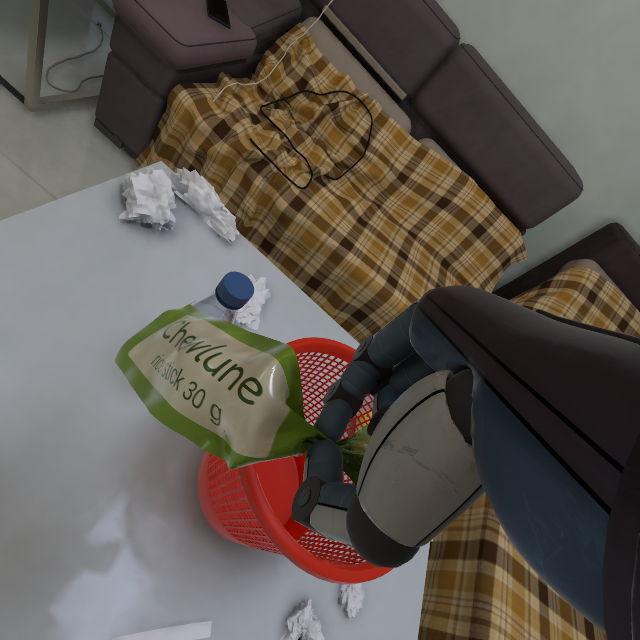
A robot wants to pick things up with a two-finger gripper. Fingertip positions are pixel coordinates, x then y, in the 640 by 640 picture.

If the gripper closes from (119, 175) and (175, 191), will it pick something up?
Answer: Yes

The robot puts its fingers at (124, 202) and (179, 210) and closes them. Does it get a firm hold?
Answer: Yes

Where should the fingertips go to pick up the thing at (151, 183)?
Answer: [[121, 188], [177, 204]]

